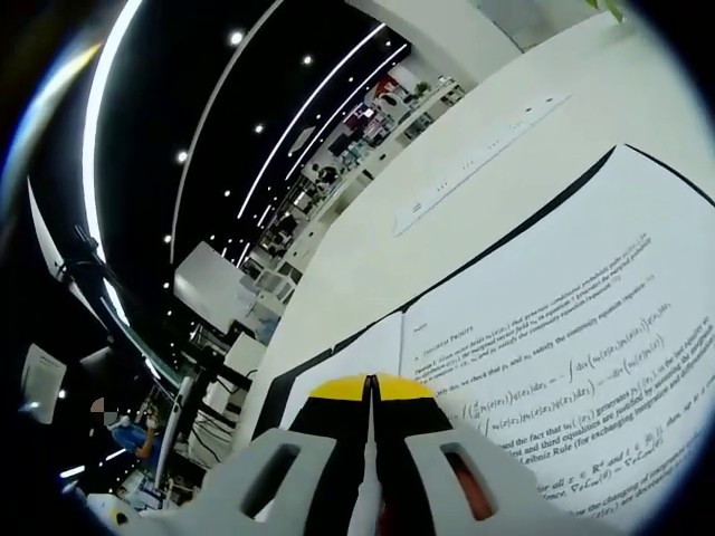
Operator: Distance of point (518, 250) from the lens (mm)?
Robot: The camera sees point (518, 250) at a depth of 110 millimetres.
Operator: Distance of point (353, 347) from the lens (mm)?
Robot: The camera sees point (353, 347) at a depth of 204 millimetres.
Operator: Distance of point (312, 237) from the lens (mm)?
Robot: The camera sees point (312, 237) at a depth of 2545 millimetres.
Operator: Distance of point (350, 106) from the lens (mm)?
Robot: The camera sees point (350, 106) at a depth of 5100 millimetres.
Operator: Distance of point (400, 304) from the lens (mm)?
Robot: The camera sees point (400, 304) at a depth of 195 millimetres.
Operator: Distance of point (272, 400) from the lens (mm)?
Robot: The camera sees point (272, 400) at a depth of 294 millimetres.
